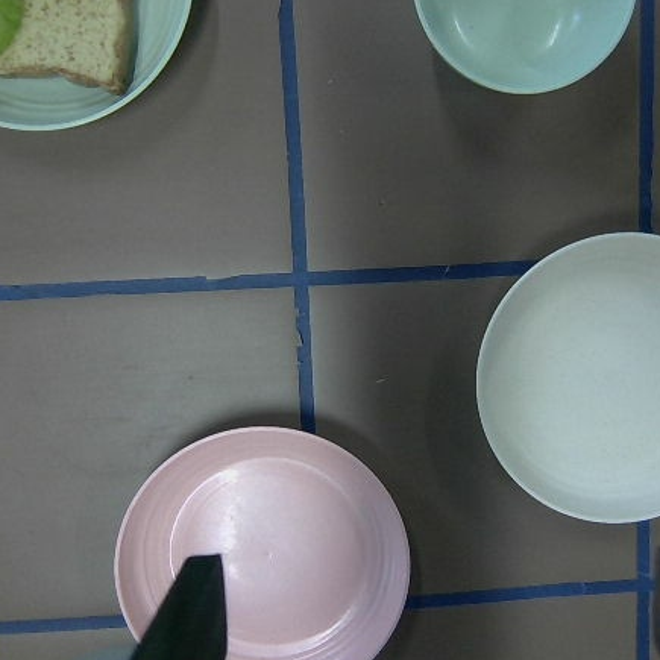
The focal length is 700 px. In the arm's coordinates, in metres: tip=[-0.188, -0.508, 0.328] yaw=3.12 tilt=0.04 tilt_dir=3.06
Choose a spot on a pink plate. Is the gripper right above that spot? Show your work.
Pink plate: at (304, 524)
Spot straight below the gripper: (377, 344)
Offset right in the image ≈ -0.055 m
Offset up in the image ≈ -0.131 m
Image right, in the arm's axes = (cos(yaw), sin(yaw)) = (cos(3.12), sin(3.12)) = (-1.000, 0.022)
Image up, in the arm's axes = (-sin(yaw), cos(yaw)) = (-0.022, -1.000)
Move = offset right × image right + offset up × image up = -0.055 × (-1.000, 0.022) + (-0.131) × (-0.022, -1.000) = (0.058, 0.130) m
Target = tip + move = (-0.188, -0.508) + (0.058, 0.130) = (-0.130, -0.378) m
Length of the move = √(0.058² + 0.130²) = 0.142 m
Lined up (within 0.02 m)? 0.142 ≥ 0.02, so no
